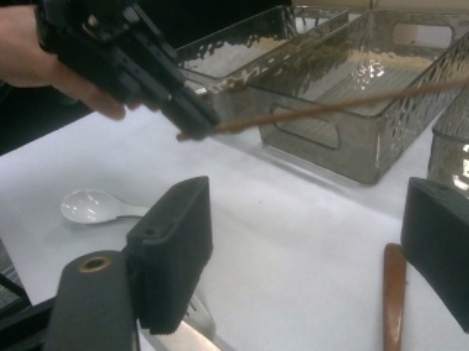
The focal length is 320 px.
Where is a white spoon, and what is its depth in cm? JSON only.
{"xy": [90, 206], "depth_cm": 32.8}
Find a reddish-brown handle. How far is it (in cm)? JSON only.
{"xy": [393, 291], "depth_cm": 21.2}
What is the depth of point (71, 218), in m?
0.319
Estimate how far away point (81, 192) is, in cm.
33.3
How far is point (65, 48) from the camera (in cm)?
20.6
